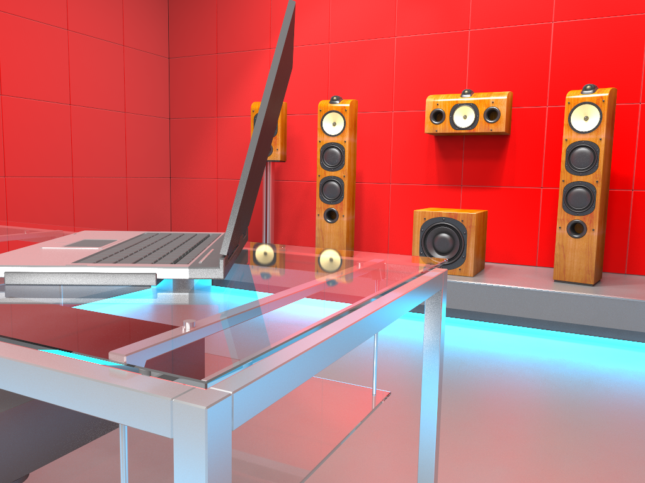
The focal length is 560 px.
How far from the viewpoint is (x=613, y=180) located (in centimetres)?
331

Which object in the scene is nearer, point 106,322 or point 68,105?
point 106,322

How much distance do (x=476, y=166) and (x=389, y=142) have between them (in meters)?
0.63

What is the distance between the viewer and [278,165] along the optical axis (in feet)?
14.2

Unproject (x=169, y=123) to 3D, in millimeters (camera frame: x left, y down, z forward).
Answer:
(1306, -1006, 4757)

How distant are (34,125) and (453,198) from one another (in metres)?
2.79

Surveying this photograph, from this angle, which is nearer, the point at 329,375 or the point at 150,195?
the point at 329,375

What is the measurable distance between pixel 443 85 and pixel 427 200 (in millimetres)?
774

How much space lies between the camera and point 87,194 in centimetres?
405

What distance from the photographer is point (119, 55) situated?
4.23 meters

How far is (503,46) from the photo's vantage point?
11.5ft

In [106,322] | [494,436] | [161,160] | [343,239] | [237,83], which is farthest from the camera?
[161,160]

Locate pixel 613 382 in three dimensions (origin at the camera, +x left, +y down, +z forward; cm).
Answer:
(-116, 57, 224)

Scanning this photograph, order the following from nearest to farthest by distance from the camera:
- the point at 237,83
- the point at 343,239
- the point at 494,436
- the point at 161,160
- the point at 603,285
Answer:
1. the point at 494,436
2. the point at 603,285
3. the point at 343,239
4. the point at 237,83
5. the point at 161,160

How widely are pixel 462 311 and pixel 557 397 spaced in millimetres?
1137

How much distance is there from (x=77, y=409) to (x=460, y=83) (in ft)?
12.0

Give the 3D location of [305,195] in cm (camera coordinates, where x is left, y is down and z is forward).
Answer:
(13, -35, 425)

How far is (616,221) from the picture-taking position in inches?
131

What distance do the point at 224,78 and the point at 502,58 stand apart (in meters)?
2.14

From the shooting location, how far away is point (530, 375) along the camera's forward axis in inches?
90.5

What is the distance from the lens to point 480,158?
12.0 feet

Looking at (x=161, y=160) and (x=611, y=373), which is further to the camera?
(x=161, y=160)

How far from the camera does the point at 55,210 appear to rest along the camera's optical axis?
150 inches
